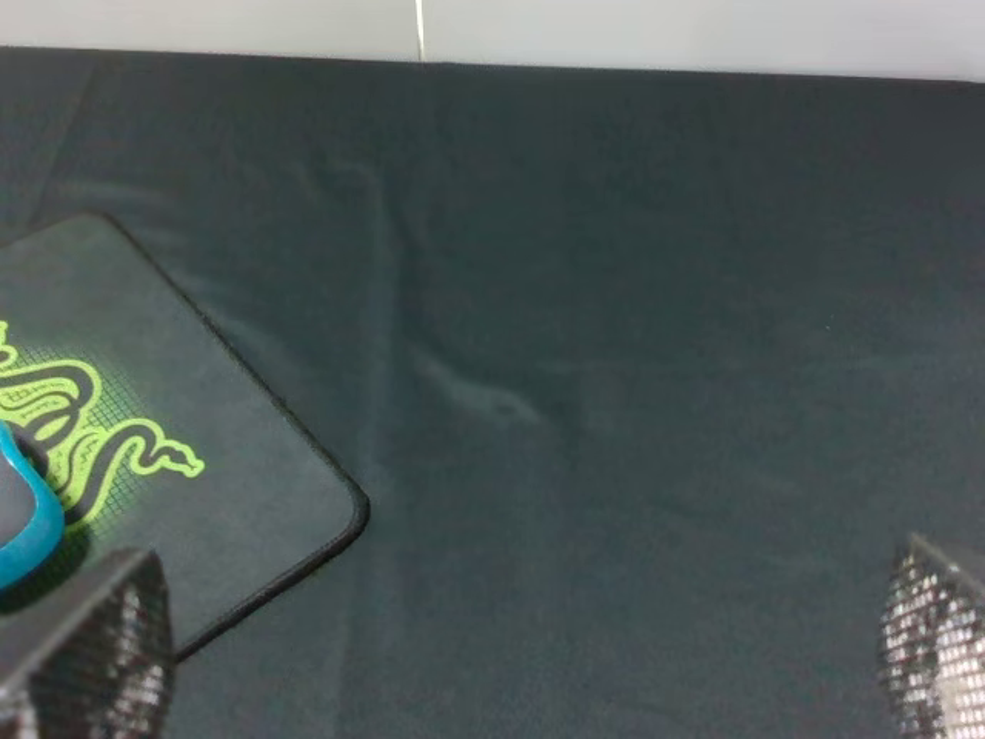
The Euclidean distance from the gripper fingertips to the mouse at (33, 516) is 31.6 cm.
